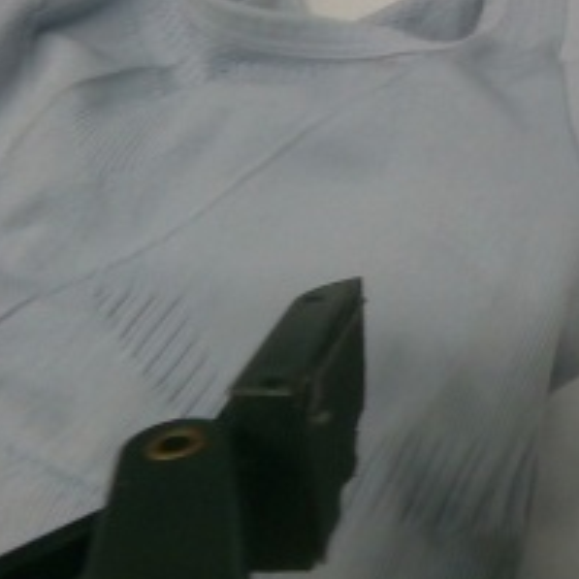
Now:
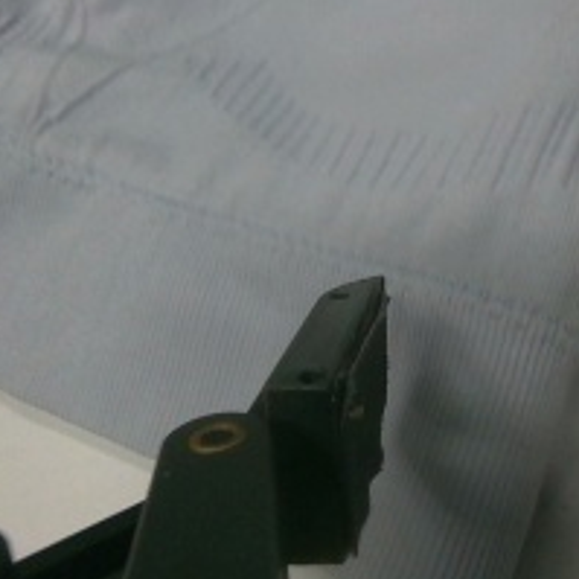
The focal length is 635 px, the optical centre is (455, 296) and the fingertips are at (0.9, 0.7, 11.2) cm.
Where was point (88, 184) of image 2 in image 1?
out of view
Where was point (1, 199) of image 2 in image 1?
out of view
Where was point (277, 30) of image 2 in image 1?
[194, 262]
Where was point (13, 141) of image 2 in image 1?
out of view
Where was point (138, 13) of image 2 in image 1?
[49, 231]
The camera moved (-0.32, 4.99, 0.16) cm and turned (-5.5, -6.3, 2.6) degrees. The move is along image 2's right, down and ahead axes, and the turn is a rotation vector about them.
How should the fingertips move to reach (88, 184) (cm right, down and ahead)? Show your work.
Match in image 1: out of view, so can't triangulate
Estimated depth ≈ 16.2 cm
Right of the camera = (x - centre x) * depth / focal length = (88 - 455) * 16.2 / 635 = -9.4 cm
Down from the camera = (y - centre y) * depth / focal length = (184 - 296) * 16.2 / 635 = -2.9 cm
From the fingertips = (right, down, depth) - fingertips = (-9.4, -2.9, 16.2) - (0.9, 0.7, 11.2) = (-10.3, -3.6, 5.0) cm
Between the fingers? no
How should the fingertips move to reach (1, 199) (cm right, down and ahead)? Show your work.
Match in image 1: out of view, so can't triangulate
Estimated depth ≈ 16.5 cm
Right of the camera = (x - centre x) * depth / focal length = (1 - 455) * 16.5 / 635 = -11.8 cm
Down from the camera = (y - centre y) * depth / focal length = (199 - 296) * 16.5 / 635 = -2.5 cm
From the fingertips = (right, down, depth) - fingertips = (-11.8, -2.5, 16.5) - (0.9, 0.7, 11.2) = (-12.7, -3.2, 5.3) cm
Between the fingers? no
